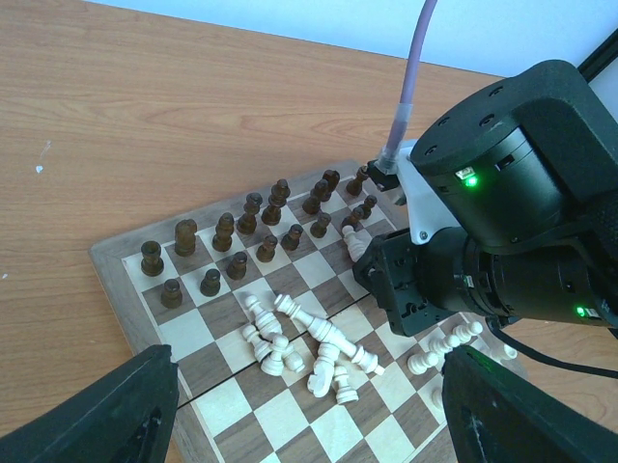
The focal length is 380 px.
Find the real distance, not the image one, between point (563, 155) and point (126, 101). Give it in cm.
~41.9 cm

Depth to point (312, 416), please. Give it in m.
Around 0.275 m.

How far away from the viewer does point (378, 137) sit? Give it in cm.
Somewhere near 51.4 cm.

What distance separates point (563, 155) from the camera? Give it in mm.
Somewhere near 141 mm.

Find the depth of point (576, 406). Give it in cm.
It's 37.8 cm away.

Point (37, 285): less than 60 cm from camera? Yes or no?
yes

